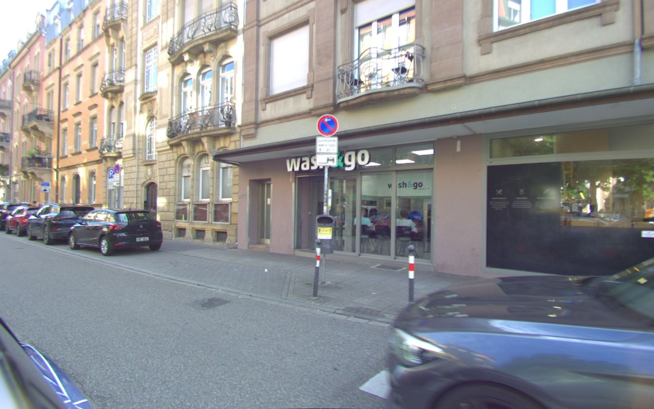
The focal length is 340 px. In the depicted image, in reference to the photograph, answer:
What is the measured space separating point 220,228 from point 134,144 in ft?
27.7

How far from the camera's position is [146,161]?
54.5 ft

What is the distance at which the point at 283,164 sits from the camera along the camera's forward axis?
10.7m

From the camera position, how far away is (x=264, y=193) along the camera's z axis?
12.1 metres

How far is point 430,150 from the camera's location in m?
8.98

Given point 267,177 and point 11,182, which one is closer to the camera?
point 267,177

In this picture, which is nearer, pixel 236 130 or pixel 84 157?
pixel 236 130

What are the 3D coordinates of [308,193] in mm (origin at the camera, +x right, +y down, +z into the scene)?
(-420, -296, 10901)

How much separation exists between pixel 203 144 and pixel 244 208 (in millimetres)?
3392

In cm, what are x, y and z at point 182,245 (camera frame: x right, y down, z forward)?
(-558, 162, 1357)

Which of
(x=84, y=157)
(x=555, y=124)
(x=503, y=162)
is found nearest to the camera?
(x=555, y=124)

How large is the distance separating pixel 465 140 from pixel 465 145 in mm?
97

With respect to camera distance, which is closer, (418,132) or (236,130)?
(418,132)

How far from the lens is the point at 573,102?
540 centimetres

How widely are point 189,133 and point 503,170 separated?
40.8 feet

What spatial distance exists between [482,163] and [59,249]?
14.0m

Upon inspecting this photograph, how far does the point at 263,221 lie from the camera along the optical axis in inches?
481

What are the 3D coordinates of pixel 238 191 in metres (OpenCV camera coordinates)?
(-2.98, -0.40, 12.12)

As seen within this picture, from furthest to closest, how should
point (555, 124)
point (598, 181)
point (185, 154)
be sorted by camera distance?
point (185, 154) > point (598, 181) > point (555, 124)

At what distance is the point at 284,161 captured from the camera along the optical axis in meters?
10.7

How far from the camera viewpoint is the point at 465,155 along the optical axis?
734cm

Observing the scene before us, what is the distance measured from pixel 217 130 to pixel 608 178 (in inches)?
527

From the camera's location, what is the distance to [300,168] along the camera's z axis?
31.4 ft
